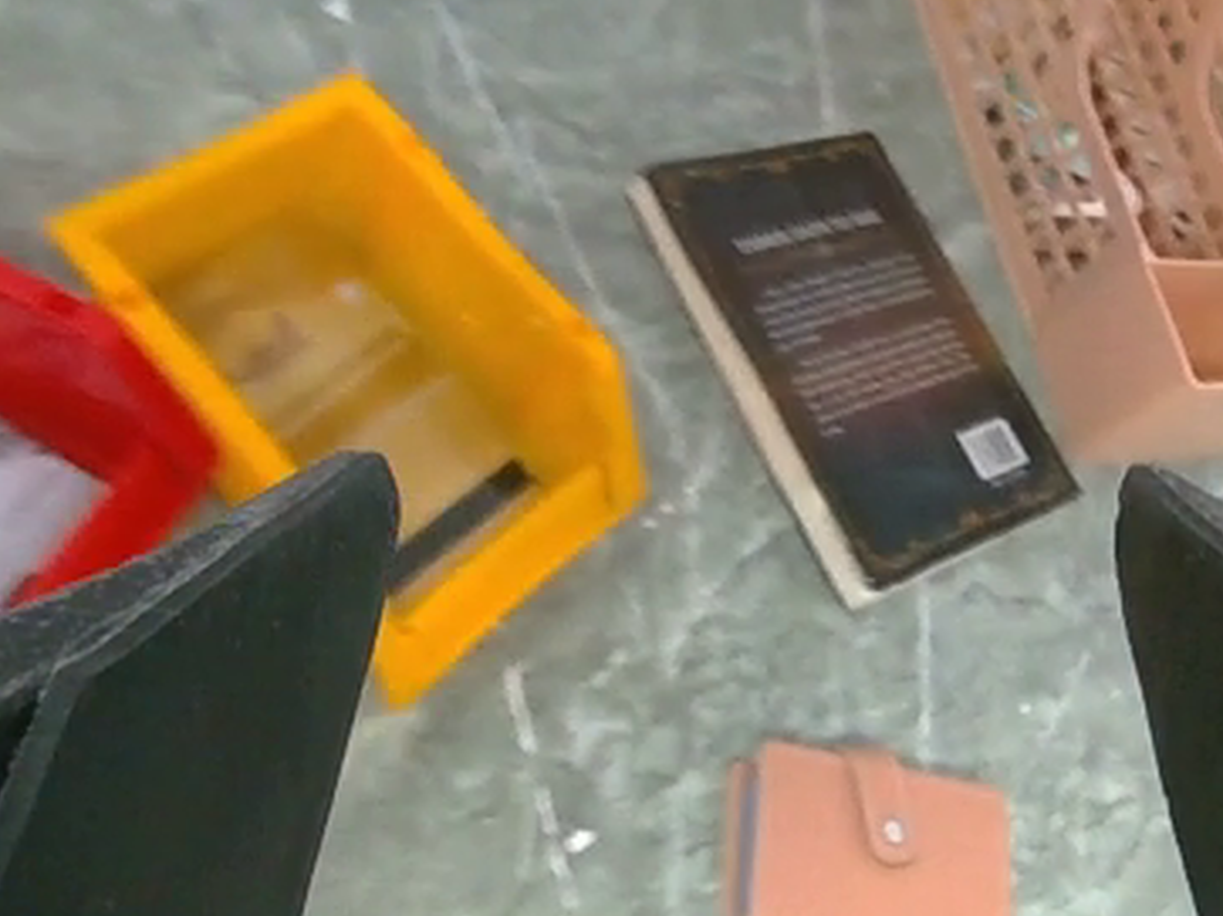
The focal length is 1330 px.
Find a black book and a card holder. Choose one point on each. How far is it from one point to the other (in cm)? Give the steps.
Black book: pixel (896, 430), depth ≈ 57.9 cm
Card holder: pixel (869, 866), depth ≈ 47.4 cm
Gap across the image ≈ 14.9 cm
Depth gap = 57.9 - 47.4 = 10.5 cm
Total distance = √(gap across the image² + depth gap²) = √(14.9² + 10.5²) = 18.2 cm
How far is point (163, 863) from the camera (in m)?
0.094
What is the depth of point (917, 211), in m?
0.659
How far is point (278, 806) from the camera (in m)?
0.116
